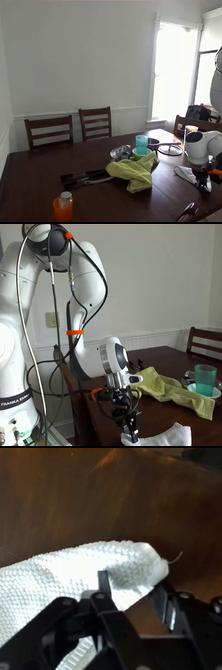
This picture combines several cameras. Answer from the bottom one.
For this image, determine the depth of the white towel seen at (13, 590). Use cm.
19.5 cm

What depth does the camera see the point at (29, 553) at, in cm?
21.5 cm

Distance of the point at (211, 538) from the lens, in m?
0.163 m

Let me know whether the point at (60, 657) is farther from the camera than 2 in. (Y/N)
Y

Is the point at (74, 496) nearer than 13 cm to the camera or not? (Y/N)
N

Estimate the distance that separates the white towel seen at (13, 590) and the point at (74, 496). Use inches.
3.9 in

